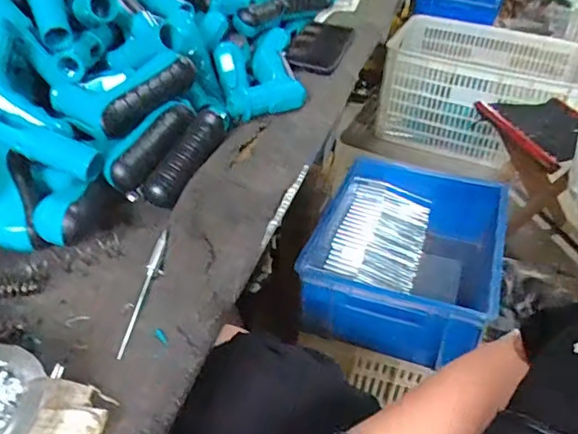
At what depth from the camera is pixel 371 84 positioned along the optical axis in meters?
2.223

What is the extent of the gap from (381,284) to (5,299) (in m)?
0.576

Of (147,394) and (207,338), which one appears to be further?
(207,338)

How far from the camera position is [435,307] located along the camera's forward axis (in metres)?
0.664

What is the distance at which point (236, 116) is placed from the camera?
1.848 feet

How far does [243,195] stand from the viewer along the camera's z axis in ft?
1.558

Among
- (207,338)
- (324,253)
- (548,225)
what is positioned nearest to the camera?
(207,338)

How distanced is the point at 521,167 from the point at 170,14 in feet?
3.505

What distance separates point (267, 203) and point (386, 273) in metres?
0.426

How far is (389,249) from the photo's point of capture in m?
0.878

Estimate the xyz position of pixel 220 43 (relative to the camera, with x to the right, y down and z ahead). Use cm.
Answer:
(-7.9, -20.1, 61.5)

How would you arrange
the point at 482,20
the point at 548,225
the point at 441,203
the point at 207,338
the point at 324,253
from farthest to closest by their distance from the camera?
the point at 482,20 → the point at 548,225 → the point at 441,203 → the point at 324,253 → the point at 207,338

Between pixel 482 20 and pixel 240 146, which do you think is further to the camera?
pixel 482 20

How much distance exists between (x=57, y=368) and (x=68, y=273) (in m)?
0.092

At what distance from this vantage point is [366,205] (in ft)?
3.046

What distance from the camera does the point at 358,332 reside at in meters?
0.743

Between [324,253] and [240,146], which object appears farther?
[324,253]

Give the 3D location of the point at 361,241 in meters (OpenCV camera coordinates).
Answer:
(0.118, 0.039, 0.863)

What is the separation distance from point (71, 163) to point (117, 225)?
2.71 inches

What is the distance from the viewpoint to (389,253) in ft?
2.861

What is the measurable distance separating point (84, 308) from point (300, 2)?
22.78 inches

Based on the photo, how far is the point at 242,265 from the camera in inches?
17.76

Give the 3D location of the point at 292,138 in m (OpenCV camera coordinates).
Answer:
(0.004, -0.082, 0.551)
